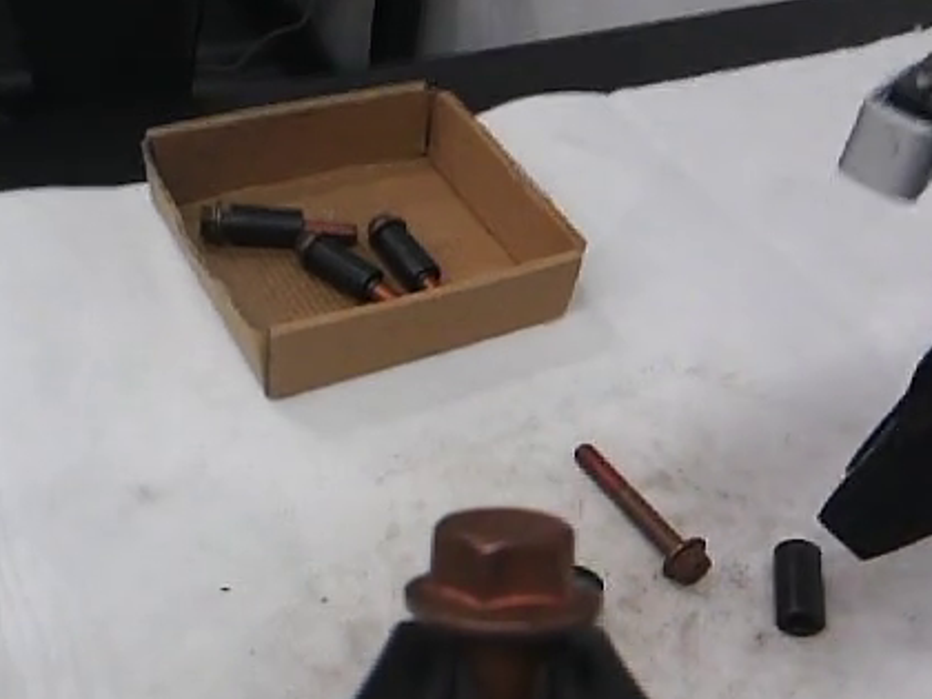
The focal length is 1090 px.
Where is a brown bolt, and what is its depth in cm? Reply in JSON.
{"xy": [686, 558], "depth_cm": 40.9}
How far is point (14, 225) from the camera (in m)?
0.51
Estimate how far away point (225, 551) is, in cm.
40.0
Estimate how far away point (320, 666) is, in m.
0.37
